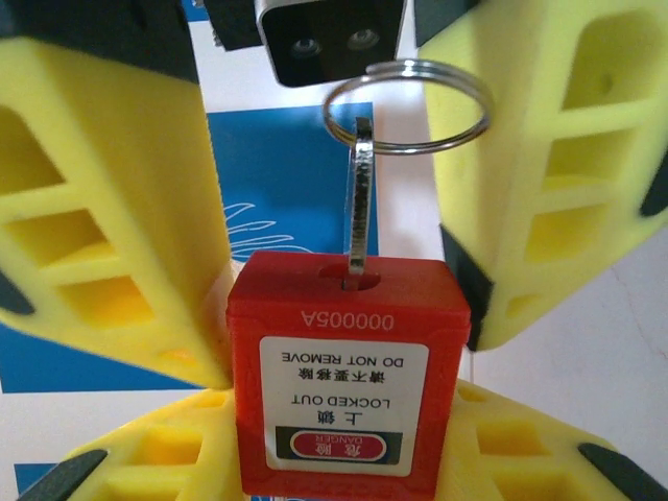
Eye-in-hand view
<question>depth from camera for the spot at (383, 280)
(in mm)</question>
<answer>~71 millimetres.</answer>
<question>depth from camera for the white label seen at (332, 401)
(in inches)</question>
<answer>~2.7 inches.</answer>
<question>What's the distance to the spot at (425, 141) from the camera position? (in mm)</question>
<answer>~573 millimetres.</answer>
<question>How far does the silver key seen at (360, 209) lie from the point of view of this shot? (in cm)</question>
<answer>~7.0 centimetres.</answer>
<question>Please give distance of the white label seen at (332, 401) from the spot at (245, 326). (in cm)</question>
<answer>~2.0 centimetres.</answer>
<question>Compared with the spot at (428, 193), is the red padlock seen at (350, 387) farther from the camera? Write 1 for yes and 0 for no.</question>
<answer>0</answer>
